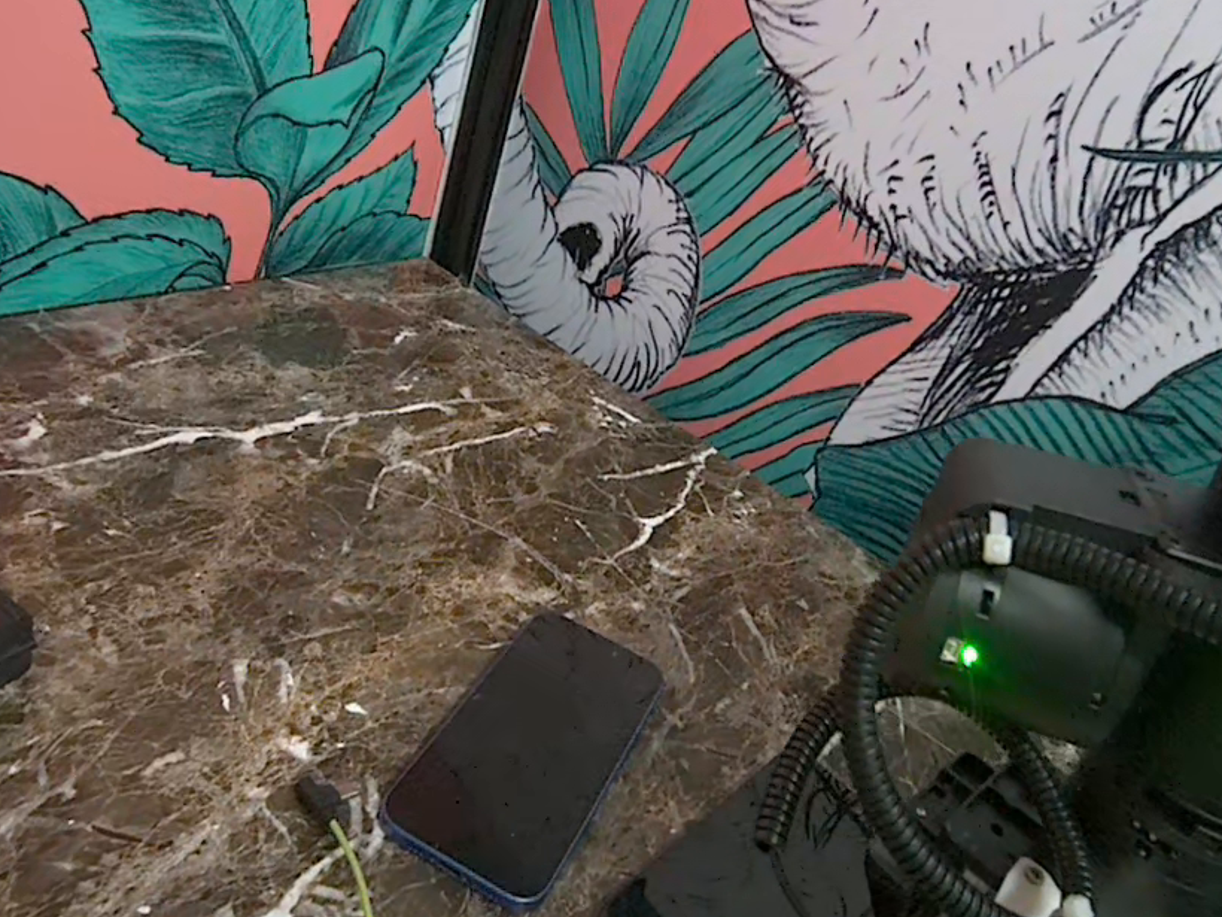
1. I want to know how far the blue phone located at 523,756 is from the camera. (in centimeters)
Estimated at 41.9 cm.
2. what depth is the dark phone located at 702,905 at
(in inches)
I'd say 15.4 in.
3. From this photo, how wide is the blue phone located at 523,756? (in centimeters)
Just about 7.3 cm.
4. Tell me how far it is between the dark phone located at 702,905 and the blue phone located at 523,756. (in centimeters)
Straight line: 9.2 cm.
